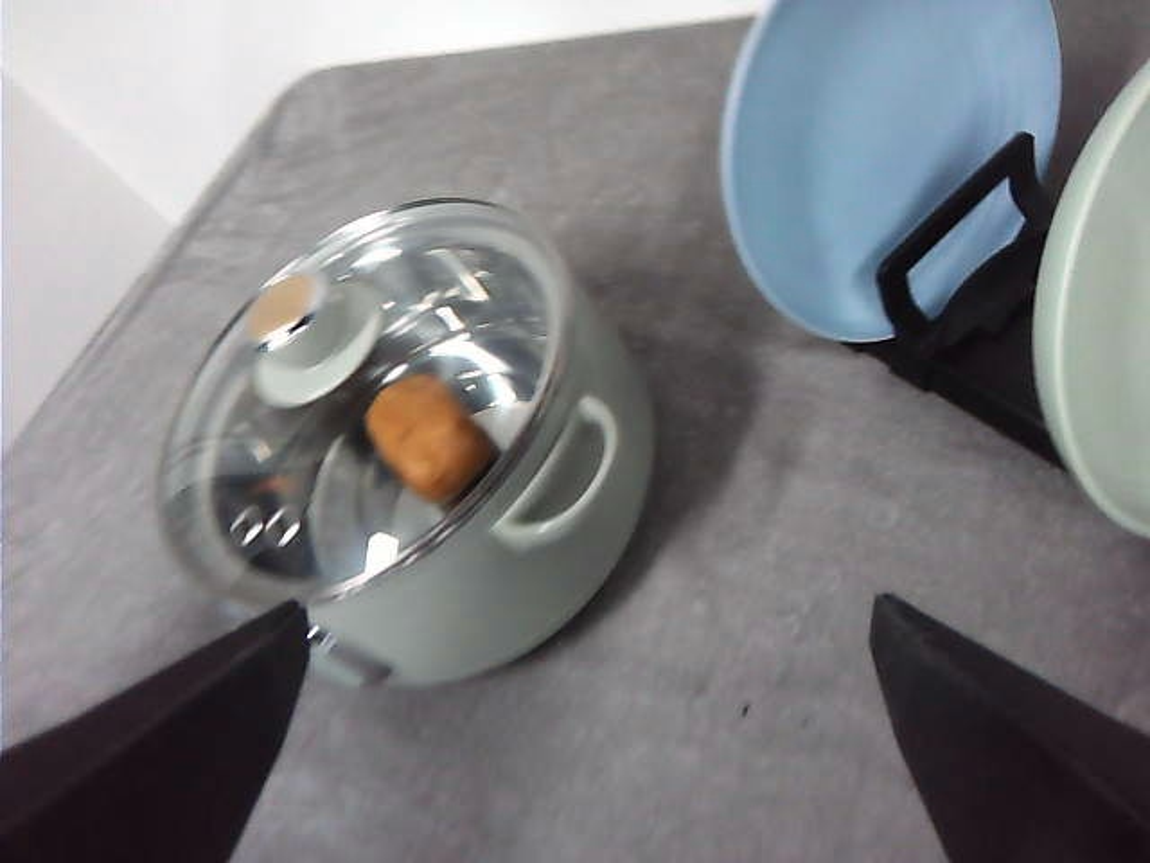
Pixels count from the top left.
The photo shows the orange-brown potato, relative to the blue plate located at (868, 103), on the left.
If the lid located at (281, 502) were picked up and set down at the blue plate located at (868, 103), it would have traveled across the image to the right.
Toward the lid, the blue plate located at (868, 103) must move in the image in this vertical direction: down.
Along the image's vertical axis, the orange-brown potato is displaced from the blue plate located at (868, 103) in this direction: down.
